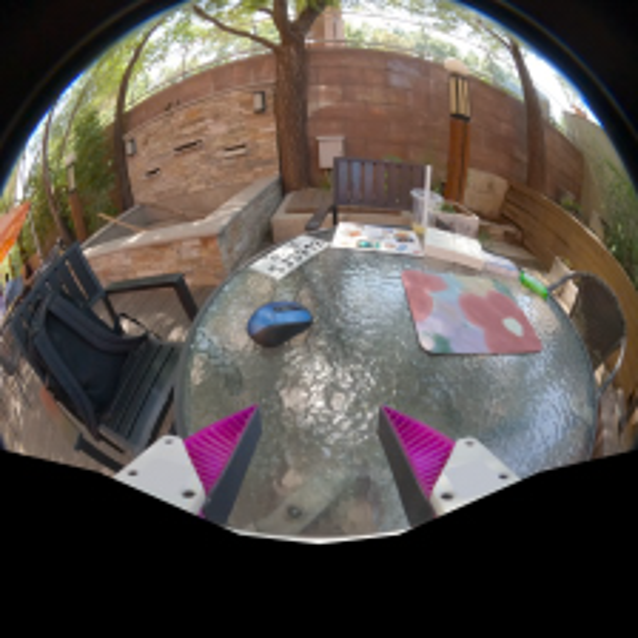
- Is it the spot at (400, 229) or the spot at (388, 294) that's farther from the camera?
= spot at (400, 229)
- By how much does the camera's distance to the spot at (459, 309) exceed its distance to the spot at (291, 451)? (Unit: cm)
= 15.0
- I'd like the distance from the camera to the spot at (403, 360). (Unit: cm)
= 30.8
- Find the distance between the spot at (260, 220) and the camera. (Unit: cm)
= 224.2
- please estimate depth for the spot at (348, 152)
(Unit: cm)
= 270.0
